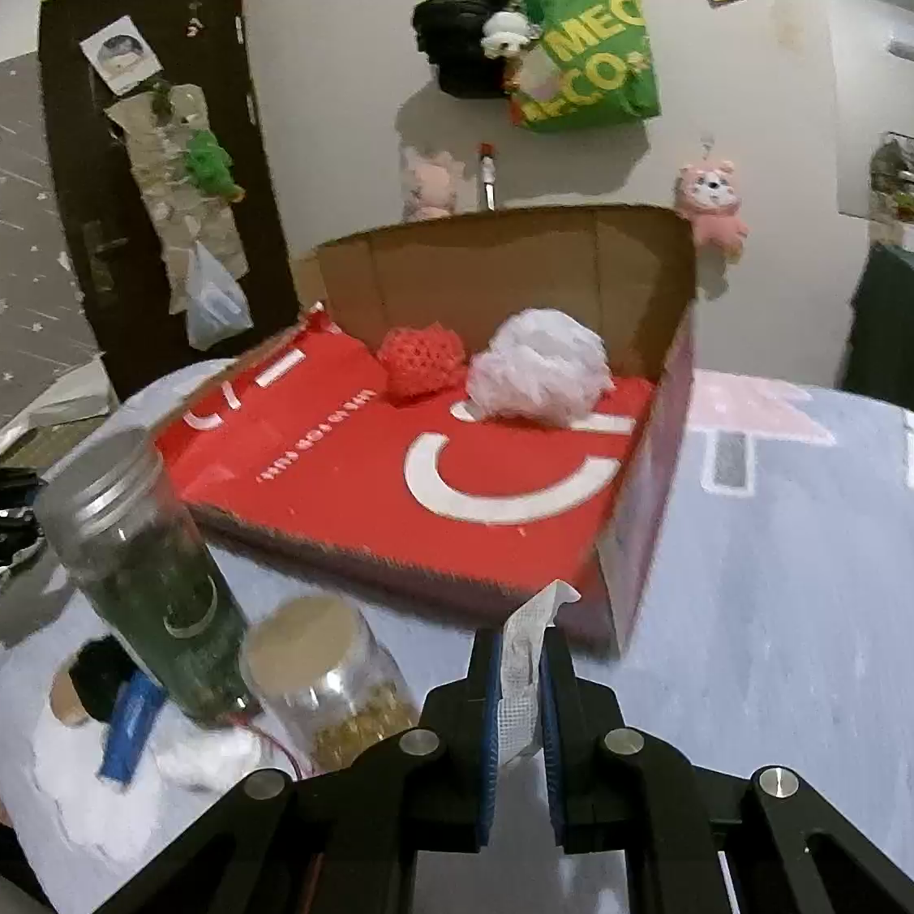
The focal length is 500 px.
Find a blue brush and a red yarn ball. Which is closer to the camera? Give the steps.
Blue brush: at (131, 725), depth ~ 17.2 cm
Red yarn ball: at (423, 362), depth ~ 36.9 cm
Compare the depths: 17.2 < 36.9
Closer: blue brush
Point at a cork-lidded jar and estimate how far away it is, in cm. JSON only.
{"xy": [330, 688], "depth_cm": 11.7}
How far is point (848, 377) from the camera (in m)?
1.082
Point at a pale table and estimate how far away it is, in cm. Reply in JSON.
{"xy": [845, 607], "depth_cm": 19.3}
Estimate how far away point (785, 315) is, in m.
1.098
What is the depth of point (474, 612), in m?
0.209
